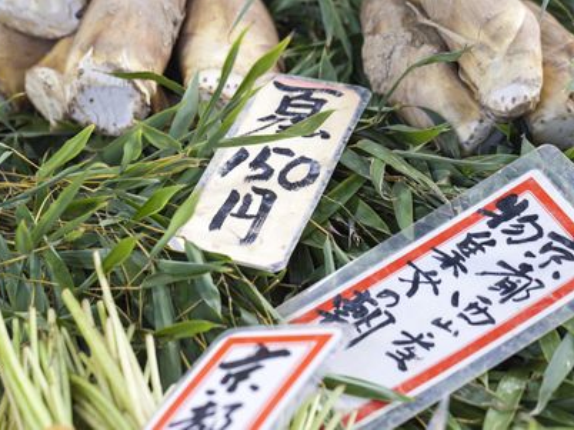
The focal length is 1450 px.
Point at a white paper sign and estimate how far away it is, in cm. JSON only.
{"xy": [273, 173], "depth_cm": 115.7}
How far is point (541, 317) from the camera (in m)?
1.066
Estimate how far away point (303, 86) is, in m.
1.241
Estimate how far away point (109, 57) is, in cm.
122.3
